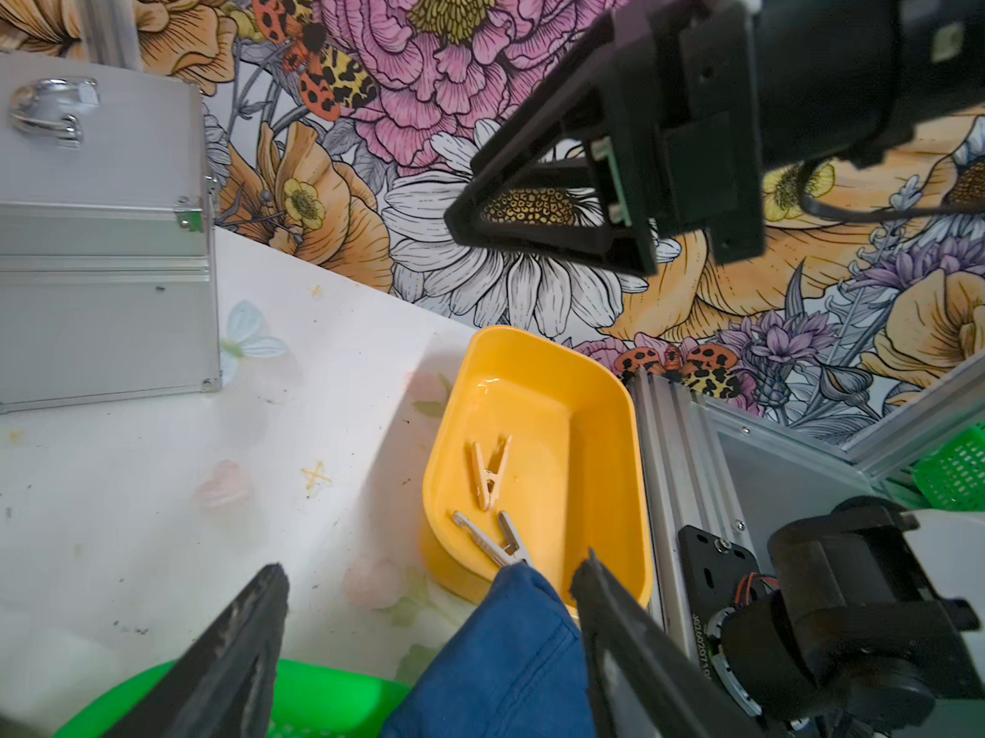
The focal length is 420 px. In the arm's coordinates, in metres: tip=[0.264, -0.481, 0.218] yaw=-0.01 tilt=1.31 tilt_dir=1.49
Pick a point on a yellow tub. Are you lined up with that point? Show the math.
Yellow tub: pixel (535, 392)
Spot straight below the gripper: (362, 703)
Error right in the picture ~ 0.168 m
Error up in the picture ~ 0.279 m
Picture right, in the arm's axes = (cos(yaw), sin(yaw)) = (cos(-0.01), sin(-0.01)) = (1.000, -0.010)
Picture up, in the arm's axes = (-sin(yaw), cos(yaw)) = (0.010, 1.000)
Move = error right * picture right + error up * picture up = 0.168 * (1.000, -0.010) + 0.279 * (0.010, 1.000) = (0.171, 0.277) m
New position = tip + move = (0.264, -0.481) + (0.171, 0.277) = (0.435, -0.204) m
Distance to move = sqrt(0.171**2 + 0.277**2) = 0.326 m
Lined up (within 0.02 m)? 0.326 >= 0.02, so no
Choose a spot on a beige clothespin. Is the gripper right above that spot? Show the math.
Beige clothespin: pixel (489, 478)
Spot straight below the gripper: (362, 703)
Error right in the picture ~ 0.101 m
Error up in the picture ~ 0.163 m
Picture right, in the arm's axes = (cos(yaw), sin(yaw)) = (cos(-0.01), sin(-0.01)) = (1.000, -0.010)
Picture up, in the arm's axes = (-sin(yaw), cos(yaw)) = (0.010, 1.000)
Move = error right * picture right + error up * picture up = 0.101 * (1.000, -0.010) + 0.163 * (0.010, 1.000) = (0.103, 0.162) m
New position = tip + move = (0.264, -0.481) + (0.103, 0.162) = (0.367, -0.319) m
Distance to move = sqrt(0.103**2 + 0.162**2) = 0.192 m
Lined up (within 0.02 m)? 0.192 >= 0.02, so no
